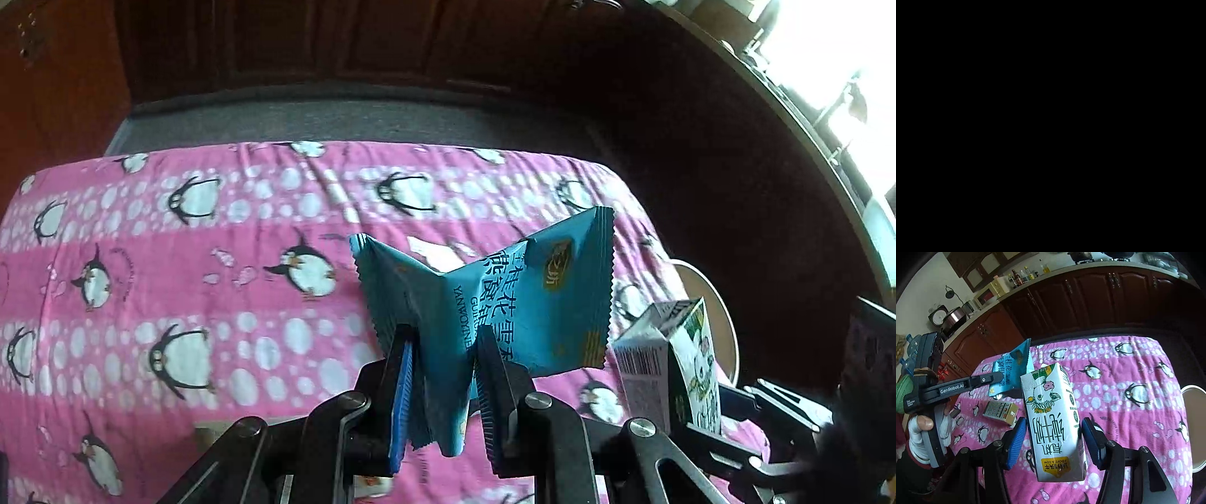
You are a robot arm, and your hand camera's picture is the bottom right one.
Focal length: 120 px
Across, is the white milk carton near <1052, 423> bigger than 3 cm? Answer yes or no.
yes
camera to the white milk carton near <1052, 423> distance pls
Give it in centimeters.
10.4
